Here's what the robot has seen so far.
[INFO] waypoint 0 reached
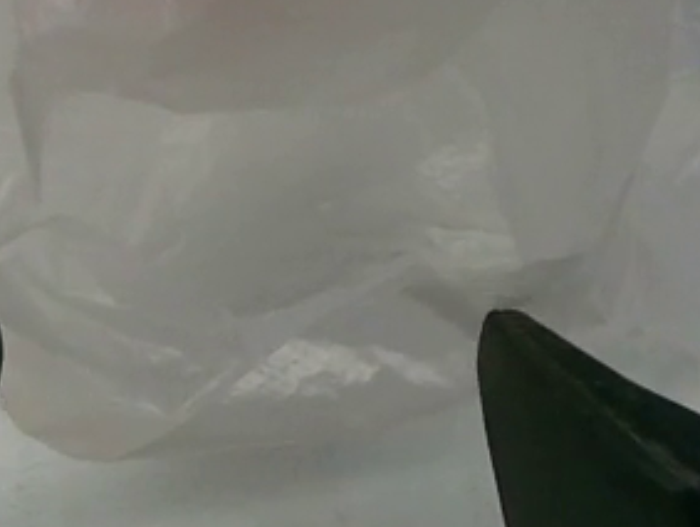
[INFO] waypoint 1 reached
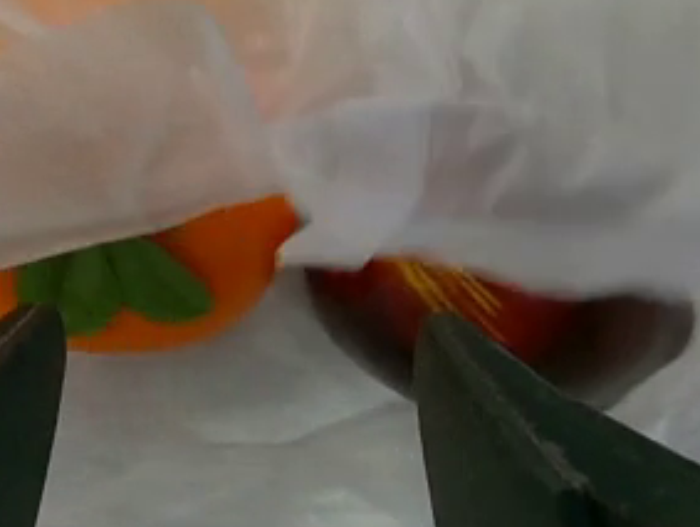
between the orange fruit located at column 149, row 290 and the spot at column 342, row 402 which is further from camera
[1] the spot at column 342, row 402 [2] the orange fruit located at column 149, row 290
1
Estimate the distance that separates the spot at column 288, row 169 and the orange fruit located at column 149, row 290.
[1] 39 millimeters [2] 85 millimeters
1
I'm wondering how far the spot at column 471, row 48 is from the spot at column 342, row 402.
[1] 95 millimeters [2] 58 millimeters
1
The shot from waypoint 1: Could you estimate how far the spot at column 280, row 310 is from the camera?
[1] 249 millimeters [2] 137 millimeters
1
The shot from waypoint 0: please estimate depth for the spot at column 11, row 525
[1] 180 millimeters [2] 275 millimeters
2
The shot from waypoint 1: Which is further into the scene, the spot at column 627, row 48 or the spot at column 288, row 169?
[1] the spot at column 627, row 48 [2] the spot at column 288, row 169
1
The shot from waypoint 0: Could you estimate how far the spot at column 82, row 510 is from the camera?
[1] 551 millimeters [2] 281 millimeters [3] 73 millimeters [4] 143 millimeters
2
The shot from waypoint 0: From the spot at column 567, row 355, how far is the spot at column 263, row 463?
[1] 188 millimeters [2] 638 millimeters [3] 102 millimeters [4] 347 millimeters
1
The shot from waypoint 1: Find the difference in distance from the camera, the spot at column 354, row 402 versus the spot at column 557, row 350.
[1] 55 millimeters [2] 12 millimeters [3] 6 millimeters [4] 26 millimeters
1
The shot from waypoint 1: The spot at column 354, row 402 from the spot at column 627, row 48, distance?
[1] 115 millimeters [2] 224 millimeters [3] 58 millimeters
1
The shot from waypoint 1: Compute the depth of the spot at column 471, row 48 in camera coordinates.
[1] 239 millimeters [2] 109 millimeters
1
